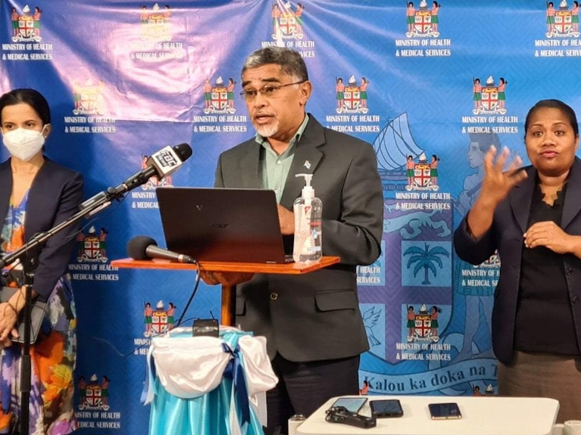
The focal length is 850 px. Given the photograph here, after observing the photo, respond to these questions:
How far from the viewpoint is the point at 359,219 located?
2.95 m

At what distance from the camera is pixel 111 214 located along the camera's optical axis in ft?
14.8

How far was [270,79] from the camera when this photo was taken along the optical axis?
3.08 m

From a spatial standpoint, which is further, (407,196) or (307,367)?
(407,196)

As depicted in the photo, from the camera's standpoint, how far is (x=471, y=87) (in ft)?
13.5

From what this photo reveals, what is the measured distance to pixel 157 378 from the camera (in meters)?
2.49

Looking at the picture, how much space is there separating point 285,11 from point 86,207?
6.40ft

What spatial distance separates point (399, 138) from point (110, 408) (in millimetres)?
2084

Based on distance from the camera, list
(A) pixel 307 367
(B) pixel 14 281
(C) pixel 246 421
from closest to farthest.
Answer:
(C) pixel 246 421
(A) pixel 307 367
(B) pixel 14 281

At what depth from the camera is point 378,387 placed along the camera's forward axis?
13.9 ft

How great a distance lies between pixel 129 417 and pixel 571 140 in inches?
104

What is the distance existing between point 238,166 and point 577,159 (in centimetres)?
145

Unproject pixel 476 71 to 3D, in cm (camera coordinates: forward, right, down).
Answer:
(409, 89, -70)

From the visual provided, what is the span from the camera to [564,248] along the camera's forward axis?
3.27 m

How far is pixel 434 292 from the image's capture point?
165 inches

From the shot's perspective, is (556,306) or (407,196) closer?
(556,306)

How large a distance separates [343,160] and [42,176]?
5.75 feet

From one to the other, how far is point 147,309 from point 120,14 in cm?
156

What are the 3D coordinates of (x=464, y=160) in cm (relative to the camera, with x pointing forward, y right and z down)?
(413, 84, -28)

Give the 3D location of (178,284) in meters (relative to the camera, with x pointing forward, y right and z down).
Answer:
(4.46, -0.59, 0.35)

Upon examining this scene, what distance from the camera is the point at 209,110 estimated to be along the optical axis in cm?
439

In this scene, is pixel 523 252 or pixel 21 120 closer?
pixel 523 252

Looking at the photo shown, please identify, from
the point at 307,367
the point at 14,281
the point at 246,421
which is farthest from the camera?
the point at 14,281
